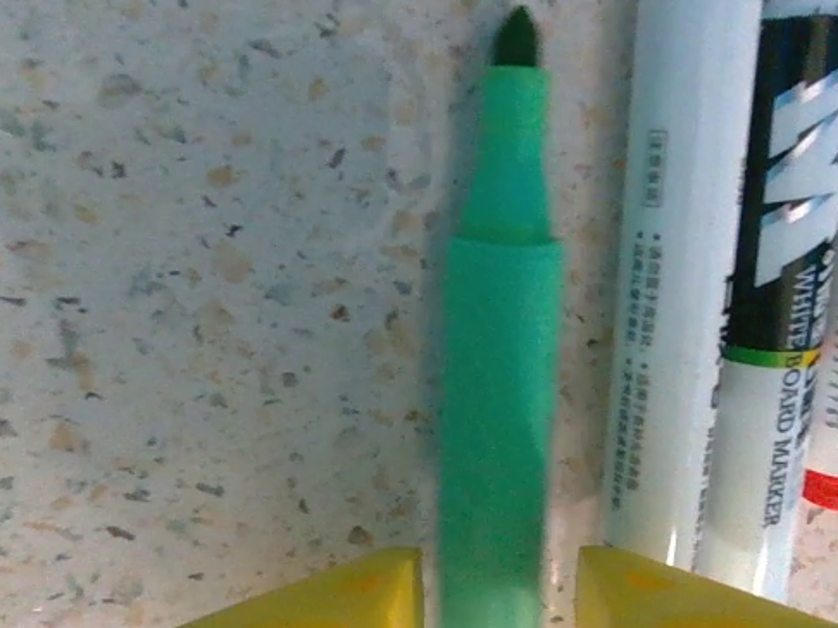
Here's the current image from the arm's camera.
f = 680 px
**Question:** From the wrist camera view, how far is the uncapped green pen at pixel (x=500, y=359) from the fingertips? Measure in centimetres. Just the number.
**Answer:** 3.3

